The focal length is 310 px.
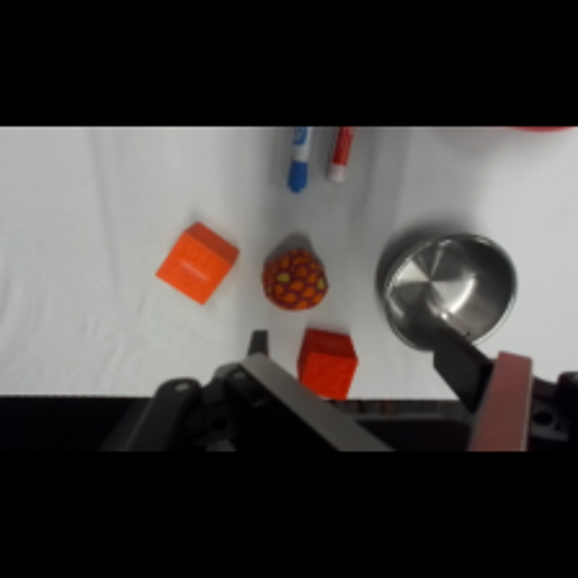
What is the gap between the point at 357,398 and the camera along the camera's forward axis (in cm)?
43.1

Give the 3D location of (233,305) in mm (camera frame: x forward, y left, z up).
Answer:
(376, 68, -16)

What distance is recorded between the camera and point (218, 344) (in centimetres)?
39.6

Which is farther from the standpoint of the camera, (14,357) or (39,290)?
(14,357)

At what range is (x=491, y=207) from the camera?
1.112ft

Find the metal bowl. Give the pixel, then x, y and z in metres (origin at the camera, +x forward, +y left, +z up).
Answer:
(445, 287), at (0.366, -0.182, 0.006)

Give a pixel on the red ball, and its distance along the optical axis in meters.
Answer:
(295, 277), 0.314 meters

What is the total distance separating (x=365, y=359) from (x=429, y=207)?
0.20 meters

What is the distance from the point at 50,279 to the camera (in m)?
0.36

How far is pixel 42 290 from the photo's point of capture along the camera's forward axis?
0.36 meters

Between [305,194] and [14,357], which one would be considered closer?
[305,194]

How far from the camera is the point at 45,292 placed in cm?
36.5

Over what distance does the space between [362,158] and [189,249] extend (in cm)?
19.6

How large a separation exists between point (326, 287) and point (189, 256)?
0.468 ft

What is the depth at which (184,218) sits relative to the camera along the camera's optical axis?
337mm

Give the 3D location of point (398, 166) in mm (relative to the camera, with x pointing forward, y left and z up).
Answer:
(322, -112, 131)

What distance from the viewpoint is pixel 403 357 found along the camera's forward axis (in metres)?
0.41

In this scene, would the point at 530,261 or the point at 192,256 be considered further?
the point at 530,261

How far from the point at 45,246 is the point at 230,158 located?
0.23 meters
